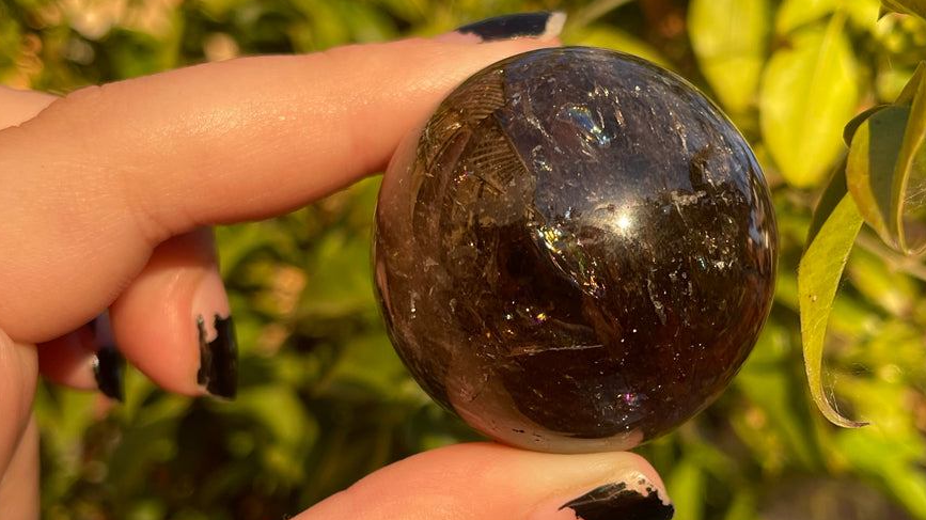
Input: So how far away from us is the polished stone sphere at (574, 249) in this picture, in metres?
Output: About 0.157 metres from the camera.
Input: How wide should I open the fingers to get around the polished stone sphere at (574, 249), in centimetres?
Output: Roughly 4.6 centimetres.
